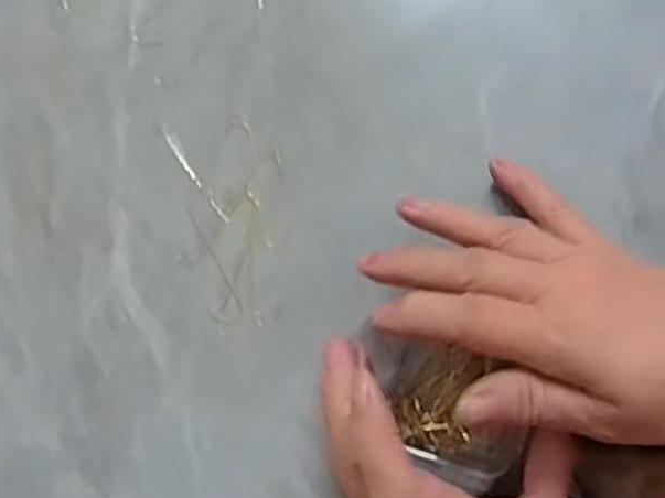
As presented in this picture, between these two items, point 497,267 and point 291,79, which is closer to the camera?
point 497,267

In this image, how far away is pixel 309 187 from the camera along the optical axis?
0.389m

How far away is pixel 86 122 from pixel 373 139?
0.135 m

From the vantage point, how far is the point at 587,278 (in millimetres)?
307

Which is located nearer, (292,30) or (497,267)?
(497,267)

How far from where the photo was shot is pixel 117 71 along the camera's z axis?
1.364ft

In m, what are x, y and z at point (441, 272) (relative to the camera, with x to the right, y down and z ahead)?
(0.044, 0.009, 0.319)

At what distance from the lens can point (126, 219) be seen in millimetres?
403

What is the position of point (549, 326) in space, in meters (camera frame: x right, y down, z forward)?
(0.080, 0.028, 0.291)

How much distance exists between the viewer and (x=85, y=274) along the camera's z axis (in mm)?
403

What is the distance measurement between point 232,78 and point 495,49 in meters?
0.126

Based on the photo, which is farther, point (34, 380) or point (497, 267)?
point (34, 380)

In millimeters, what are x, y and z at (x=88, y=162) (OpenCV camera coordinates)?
(-109, -41, 411)

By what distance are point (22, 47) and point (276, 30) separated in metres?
0.121

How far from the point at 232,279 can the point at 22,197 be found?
0.346ft

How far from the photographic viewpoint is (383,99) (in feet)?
1.265

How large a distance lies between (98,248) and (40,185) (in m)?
0.041

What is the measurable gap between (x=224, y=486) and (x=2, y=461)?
0.316ft

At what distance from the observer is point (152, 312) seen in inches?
15.47

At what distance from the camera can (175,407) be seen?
0.385 metres

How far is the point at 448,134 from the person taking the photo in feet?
1.241
